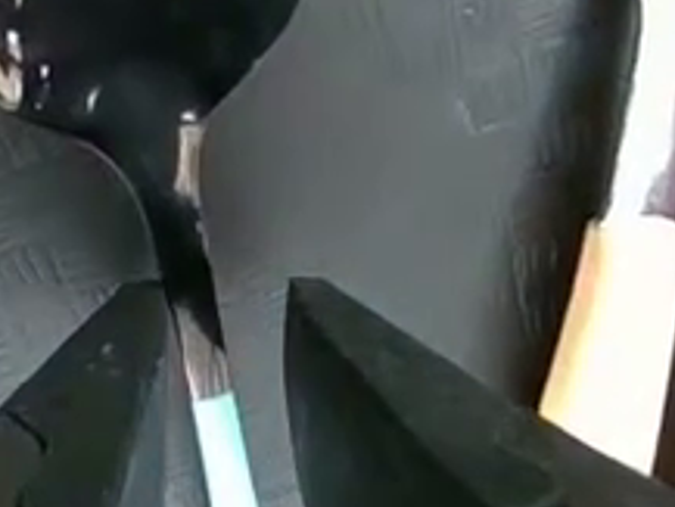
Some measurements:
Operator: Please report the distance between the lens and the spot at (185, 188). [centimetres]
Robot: 10.4
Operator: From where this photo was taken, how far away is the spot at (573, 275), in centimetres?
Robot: 13.5
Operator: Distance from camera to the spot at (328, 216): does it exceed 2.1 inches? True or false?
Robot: True
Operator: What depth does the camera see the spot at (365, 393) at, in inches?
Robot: 3.1
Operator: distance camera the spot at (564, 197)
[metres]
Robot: 0.131
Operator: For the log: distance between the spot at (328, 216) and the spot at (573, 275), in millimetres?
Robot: 34
